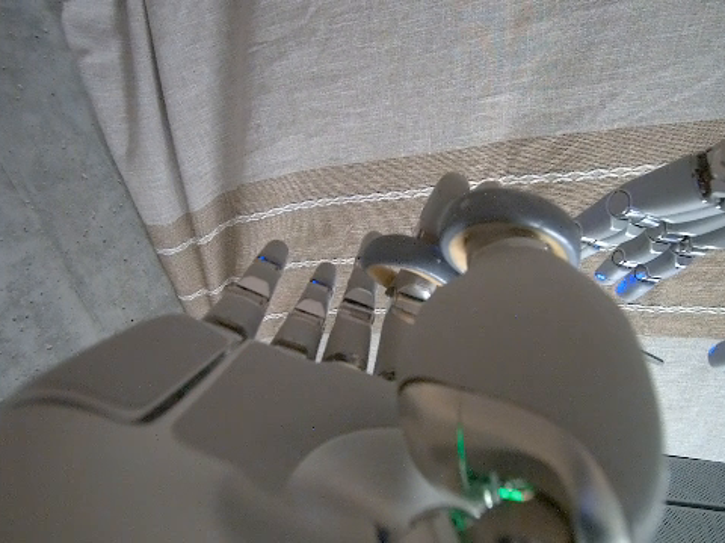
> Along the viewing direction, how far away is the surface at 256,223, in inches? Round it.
I'd say 25 inches.
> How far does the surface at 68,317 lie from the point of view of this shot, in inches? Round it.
I'd estimate 23 inches.
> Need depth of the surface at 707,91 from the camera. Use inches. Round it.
About 15 inches from the camera.
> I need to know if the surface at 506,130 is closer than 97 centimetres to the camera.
Yes
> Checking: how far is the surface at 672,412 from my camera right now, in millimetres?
I'd estimate 583 millimetres.
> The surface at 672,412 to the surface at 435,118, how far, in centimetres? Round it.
About 68 centimetres apart.
